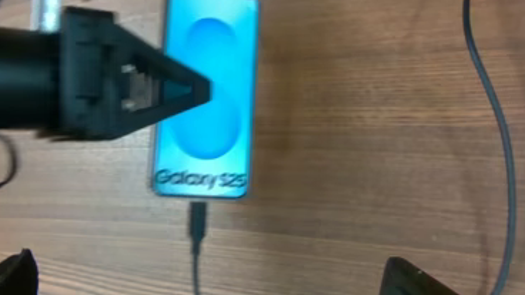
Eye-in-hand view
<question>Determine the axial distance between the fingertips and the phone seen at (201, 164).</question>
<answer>Something like 186 millimetres.</answer>
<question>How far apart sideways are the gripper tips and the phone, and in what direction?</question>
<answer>My estimate is 5 millimetres to the left.</answer>
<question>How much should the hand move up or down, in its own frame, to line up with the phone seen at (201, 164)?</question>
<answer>Shift 86 millimetres down.</answer>
